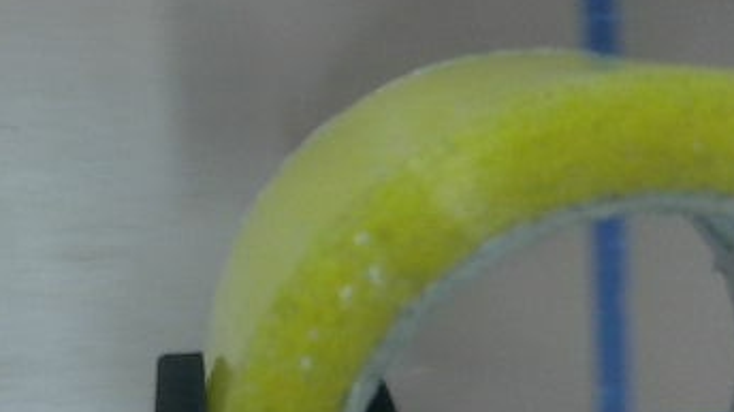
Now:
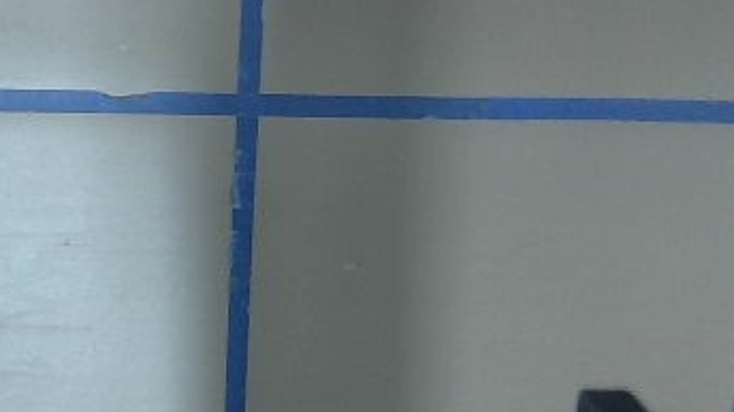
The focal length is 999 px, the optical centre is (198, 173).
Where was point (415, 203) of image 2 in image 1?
out of view
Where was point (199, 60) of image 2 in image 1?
[415, 383]
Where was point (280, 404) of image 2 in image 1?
out of view
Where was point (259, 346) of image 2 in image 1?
out of view
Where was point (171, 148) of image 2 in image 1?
out of view
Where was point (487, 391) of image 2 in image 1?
out of view
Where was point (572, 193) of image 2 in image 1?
out of view
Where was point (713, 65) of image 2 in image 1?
out of view
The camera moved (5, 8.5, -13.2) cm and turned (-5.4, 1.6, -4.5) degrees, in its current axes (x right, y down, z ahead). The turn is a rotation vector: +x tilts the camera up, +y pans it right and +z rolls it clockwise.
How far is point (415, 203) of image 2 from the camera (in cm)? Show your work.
Same point in image 1: out of view, so can't triangulate
Estimated depth ≈ 44.0 cm
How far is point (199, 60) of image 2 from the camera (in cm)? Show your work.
Same point in image 1: (415, 383)
Lens distortion: small
With the camera's turn undone = (415, 383) rotated by (5.4, -1.6, 4.5) degrees = (370, 300)
Shift in y = 300 − 60 = 240 px
Pixels from centre = 300 − 173 = 127 px
Depth = (focal length × move down − pixels from centre × move ahead) ÷ shift = (999 × 8.5 − 127 × (-13.2)) ÷ 240 = (8491.5 − (-1676.4)) ÷ 240 = 10167.9 ÷ 240 = 42.4 cm
